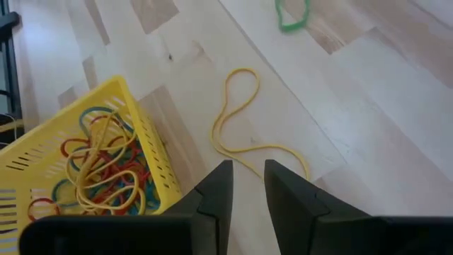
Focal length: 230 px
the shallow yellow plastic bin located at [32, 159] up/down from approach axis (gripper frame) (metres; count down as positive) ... 0.038
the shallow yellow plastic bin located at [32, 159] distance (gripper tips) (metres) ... 0.202
